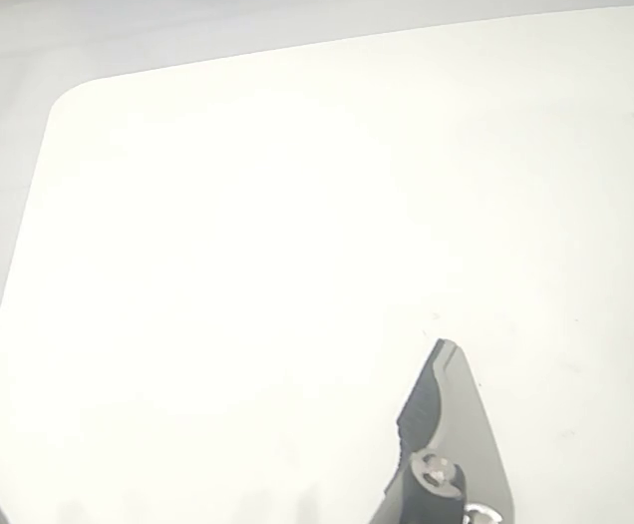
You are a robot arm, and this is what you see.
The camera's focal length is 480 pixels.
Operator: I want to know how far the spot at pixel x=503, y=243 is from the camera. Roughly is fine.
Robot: 374 millimetres.
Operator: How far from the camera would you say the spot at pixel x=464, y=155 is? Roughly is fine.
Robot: 435 millimetres.
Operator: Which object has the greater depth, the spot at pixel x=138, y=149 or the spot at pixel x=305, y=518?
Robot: The spot at pixel x=138, y=149.
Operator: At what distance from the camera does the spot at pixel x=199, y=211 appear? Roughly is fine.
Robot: 387 millimetres.
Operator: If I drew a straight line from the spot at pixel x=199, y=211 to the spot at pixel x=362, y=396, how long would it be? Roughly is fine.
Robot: 197 millimetres.
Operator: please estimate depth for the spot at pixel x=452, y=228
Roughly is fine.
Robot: 381 millimetres.
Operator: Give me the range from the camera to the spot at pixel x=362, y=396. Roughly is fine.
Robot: 290 millimetres.
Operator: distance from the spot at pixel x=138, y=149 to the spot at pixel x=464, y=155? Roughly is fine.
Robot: 281 millimetres.
